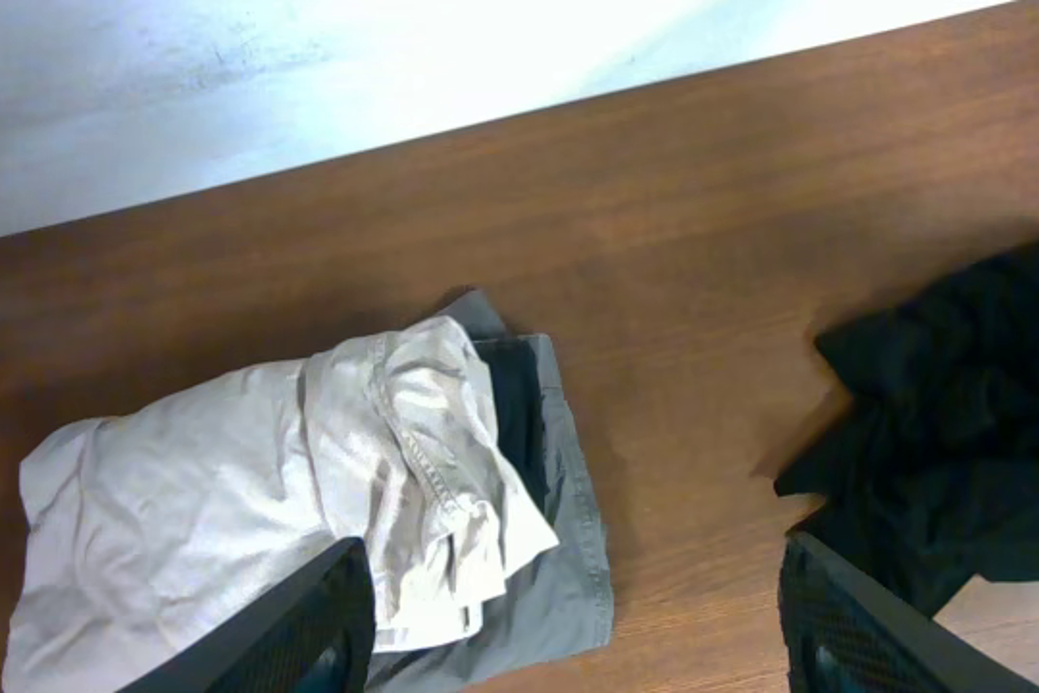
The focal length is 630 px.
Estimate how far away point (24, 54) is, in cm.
39.8
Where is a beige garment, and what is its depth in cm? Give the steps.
Position in the image: (216, 503)
Opposite edges: (24, 591), (508, 462)
Size in pixels = √((508 - 24)² + (591 - 462)²) = 501 px
Real size ≈ 30.2 cm
Distance = focal length · real size / size in pixels = 630 · 30.2 / 501 = 38.0 cm
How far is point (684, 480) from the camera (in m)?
0.475
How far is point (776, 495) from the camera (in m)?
0.468
